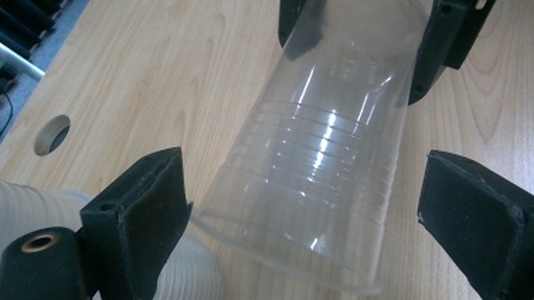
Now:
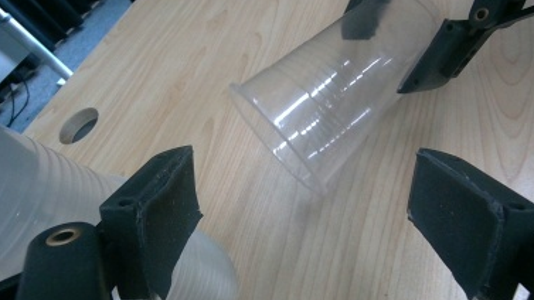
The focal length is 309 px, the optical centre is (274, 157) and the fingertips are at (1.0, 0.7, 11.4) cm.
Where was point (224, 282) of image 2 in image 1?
[209, 278]
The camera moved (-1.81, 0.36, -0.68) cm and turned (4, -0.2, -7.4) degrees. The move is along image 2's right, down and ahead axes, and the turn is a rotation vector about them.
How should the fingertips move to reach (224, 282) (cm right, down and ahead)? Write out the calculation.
Match in image 1: (209, 278)
Lens distortion: small
Without the rotation = (209, 278) rotated by (-4, 0.2, 7.4) degrees = (191, 294)
Disparity in x = 191 - 224 = -33 px
Pixels from centre = 191 - 274 = -83 px
Depth = (focal length * move right - pixels from centre * move ahead) / disparity = (309 * (-1.81) - (-83) * (-0.68)) / (-33) = (-559.29 - 56.44) / (-33) = -615.73 / (-33) = 18.7 cm
Right of the camera = (x - centre x) * depth / focal length = (224 - 274) * 18.7 / 309 = -3.0 cm
Down from the camera = (y - centre y) * depth / focal length = (282 - 157) * 18.7 / 309 = 7.6 cm
From the fingertips = (right, down, depth) - fingertips = (-3.0, 7.6, 18.7) - (1.0, 0.7, 11.4) = (-4.0, 6.9, 7.3) cm
Between the fingers? no
